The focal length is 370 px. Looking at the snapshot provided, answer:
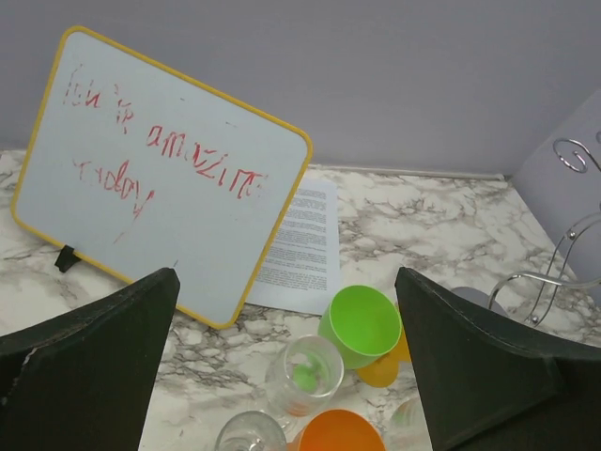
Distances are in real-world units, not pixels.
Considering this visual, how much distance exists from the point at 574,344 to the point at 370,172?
2.544 ft

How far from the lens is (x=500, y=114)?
0.794m

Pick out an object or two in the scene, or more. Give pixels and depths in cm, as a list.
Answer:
- yellow-framed whiteboard (169, 188): 47.0 cm
- paper sheet (305, 249): 64.3 cm

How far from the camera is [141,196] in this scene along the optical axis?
0.477 metres

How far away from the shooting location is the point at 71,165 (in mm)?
483

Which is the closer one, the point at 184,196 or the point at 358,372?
the point at 184,196

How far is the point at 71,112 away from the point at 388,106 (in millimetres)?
530

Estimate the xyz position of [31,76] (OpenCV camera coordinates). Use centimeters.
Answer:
(-39.3, -22.2, 52.5)

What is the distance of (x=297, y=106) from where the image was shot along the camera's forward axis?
66.6 cm

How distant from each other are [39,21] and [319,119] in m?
0.442

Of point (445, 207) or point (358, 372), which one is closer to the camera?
point (358, 372)

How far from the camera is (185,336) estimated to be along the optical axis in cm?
49.9

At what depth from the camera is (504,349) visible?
71 millimetres

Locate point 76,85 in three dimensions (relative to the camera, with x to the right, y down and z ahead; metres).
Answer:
(-0.290, -0.185, 0.465)

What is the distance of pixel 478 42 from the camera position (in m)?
0.632

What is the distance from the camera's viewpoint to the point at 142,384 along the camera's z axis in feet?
0.380

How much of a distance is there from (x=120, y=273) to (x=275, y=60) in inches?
15.59

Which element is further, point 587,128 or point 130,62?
point 587,128
